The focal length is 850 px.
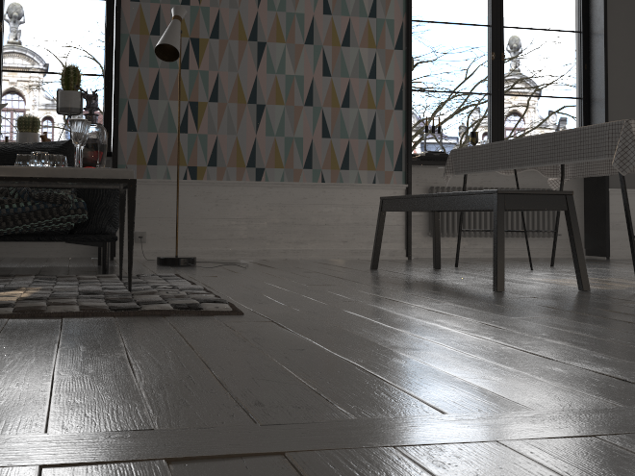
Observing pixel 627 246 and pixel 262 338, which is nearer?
pixel 262 338

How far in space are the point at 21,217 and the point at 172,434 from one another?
3.41 metres

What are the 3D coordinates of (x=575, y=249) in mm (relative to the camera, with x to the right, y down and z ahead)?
(1177, 48, 3962)

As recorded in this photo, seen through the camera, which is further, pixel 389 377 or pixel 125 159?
pixel 125 159

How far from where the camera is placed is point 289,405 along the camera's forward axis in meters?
1.47

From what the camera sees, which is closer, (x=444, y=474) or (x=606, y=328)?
(x=444, y=474)

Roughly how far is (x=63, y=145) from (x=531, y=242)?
4196 mm

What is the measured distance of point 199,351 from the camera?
6.65ft

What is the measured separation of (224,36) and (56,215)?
253 cm

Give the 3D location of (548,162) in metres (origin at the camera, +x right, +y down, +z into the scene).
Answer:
(1.22, -0.40, 4.54)

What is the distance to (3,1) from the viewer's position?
20.1 ft

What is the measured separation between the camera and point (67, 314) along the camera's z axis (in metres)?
2.66

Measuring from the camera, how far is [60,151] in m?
5.06

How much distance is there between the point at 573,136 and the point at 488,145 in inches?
35.9

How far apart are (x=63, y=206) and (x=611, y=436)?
3.64 metres

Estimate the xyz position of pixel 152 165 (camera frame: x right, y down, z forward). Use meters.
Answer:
(-1.23, -0.54, 6.28)

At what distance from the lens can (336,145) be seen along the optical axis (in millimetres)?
6670

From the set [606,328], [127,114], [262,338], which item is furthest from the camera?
[127,114]

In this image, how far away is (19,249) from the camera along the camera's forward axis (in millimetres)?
6294

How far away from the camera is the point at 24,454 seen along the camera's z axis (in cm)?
114

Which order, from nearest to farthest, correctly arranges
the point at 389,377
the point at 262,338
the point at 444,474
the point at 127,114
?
the point at 444,474 → the point at 389,377 → the point at 262,338 → the point at 127,114

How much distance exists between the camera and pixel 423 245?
720 centimetres

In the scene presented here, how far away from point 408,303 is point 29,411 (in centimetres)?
205
